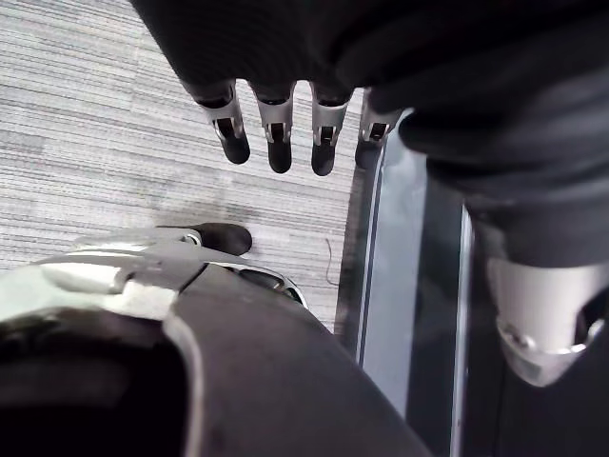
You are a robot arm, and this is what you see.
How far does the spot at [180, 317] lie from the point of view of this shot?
Looks like 6.4cm.
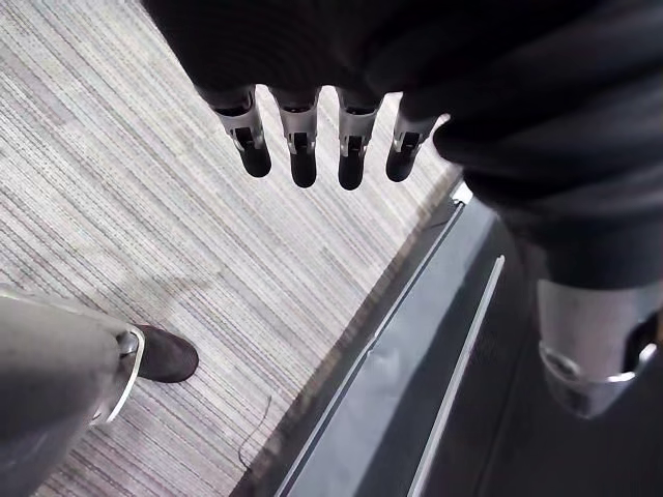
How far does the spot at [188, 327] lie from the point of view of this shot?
Looks like 50.0cm.
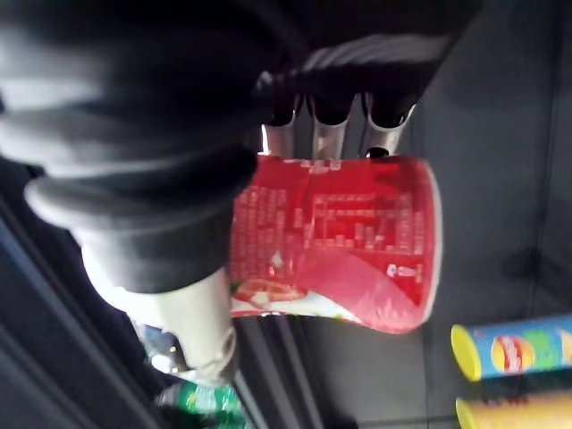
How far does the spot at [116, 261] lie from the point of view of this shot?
Looks like 6.0cm.
